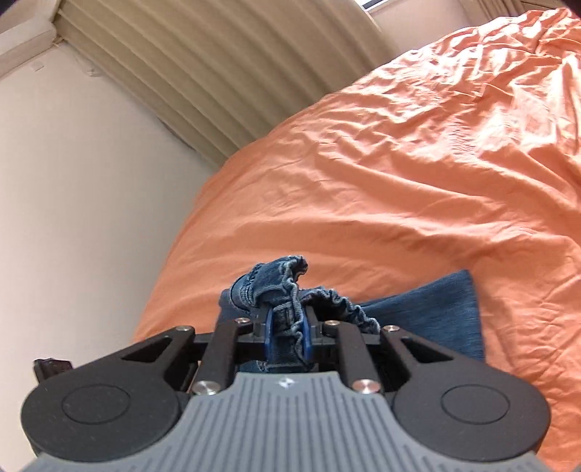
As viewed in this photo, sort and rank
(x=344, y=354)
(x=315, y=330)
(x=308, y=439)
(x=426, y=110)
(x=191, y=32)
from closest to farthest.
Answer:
(x=308, y=439) → (x=344, y=354) → (x=315, y=330) → (x=426, y=110) → (x=191, y=32)

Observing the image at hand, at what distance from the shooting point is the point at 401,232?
0.332 meters

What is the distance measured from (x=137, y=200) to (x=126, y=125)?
0.557 m

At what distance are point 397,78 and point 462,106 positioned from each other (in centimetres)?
27.9

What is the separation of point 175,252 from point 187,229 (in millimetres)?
103

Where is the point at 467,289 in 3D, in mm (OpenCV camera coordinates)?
(189, 47, 237)

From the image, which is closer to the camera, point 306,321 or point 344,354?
point 344,354

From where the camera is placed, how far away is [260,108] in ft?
4.836

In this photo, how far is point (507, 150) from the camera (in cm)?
26.2

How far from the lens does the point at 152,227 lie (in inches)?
55.34

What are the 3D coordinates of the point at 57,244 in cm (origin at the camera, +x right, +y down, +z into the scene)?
(-108.5, 0.0, 93.3)

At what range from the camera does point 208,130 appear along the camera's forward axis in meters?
1.670

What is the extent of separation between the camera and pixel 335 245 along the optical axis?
0.412 m

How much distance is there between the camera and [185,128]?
1.672 meters

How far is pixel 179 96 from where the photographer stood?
59.11 inches

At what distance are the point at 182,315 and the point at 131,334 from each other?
30.33 inches

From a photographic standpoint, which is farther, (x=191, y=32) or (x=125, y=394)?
(x=191, y=32)
